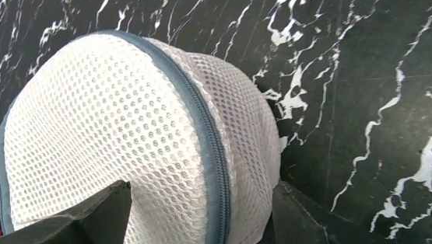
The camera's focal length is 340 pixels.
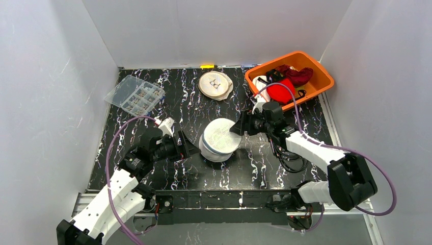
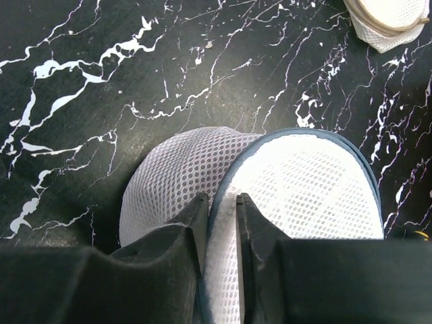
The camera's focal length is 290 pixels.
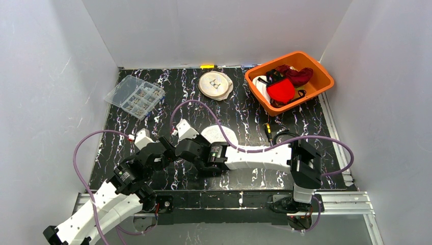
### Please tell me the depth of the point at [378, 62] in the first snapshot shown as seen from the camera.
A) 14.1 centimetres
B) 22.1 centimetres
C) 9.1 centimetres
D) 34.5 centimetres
B

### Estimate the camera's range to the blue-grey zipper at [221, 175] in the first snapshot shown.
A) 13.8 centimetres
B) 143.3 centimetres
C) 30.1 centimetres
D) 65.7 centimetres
A

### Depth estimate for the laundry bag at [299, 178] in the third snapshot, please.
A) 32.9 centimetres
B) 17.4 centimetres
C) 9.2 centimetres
B

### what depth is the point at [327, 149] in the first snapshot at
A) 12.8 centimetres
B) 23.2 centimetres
B

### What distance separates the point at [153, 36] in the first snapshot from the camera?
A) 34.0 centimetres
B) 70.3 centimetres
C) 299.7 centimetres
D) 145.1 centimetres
A

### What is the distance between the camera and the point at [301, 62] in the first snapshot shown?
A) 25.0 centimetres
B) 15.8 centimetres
A

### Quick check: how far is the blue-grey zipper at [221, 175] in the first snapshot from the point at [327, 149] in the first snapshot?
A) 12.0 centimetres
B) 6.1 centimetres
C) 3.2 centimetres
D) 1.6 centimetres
A

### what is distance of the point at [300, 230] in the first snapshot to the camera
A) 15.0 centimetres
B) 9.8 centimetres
B

